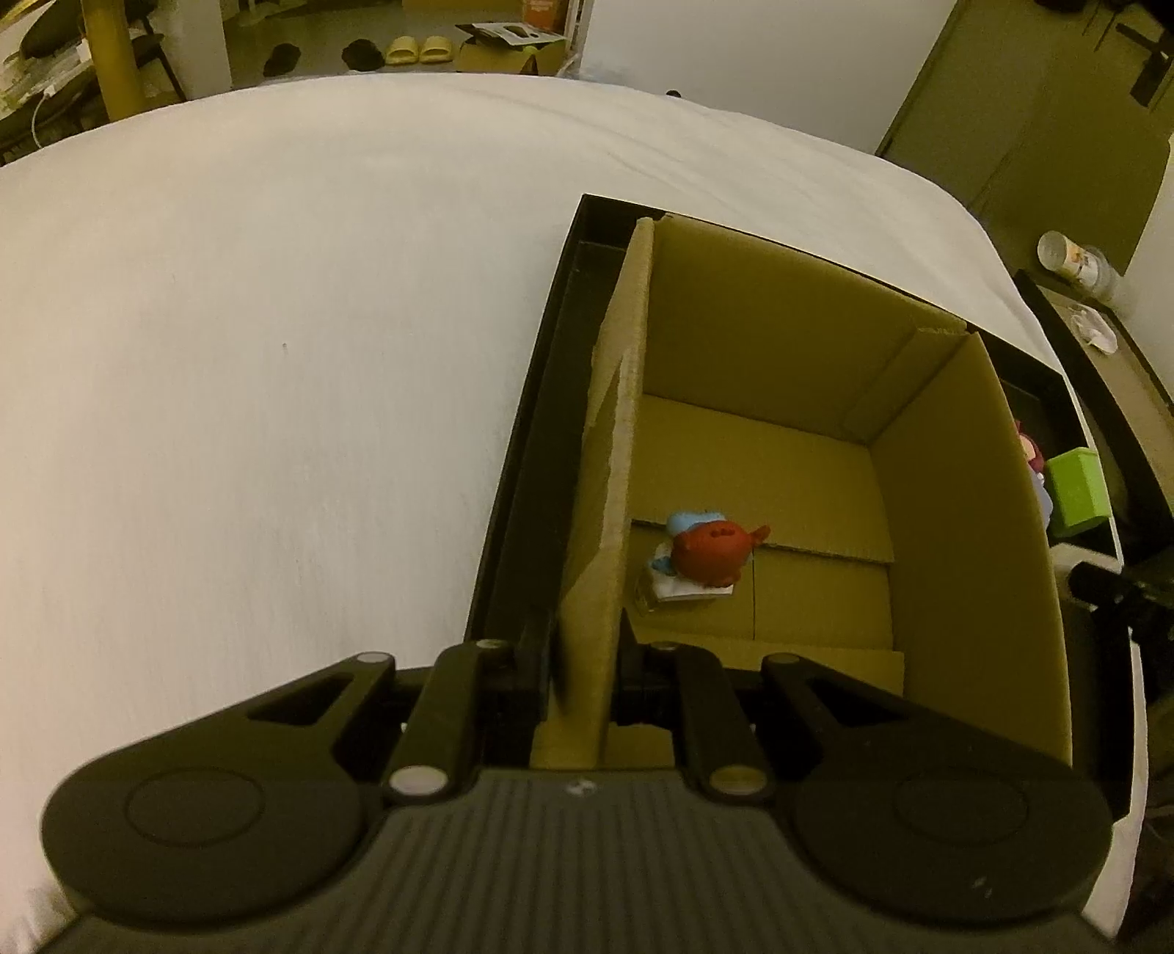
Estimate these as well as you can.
**Question:** Does the red toy near 711,551 measure less than 4 cm from side to side?
**Answer:** Yes.

**Question:** Work out whether the cardboard box near 764,382 or the red toy near 711,551 is the more distant one.
**Answer:** The cardboard box.

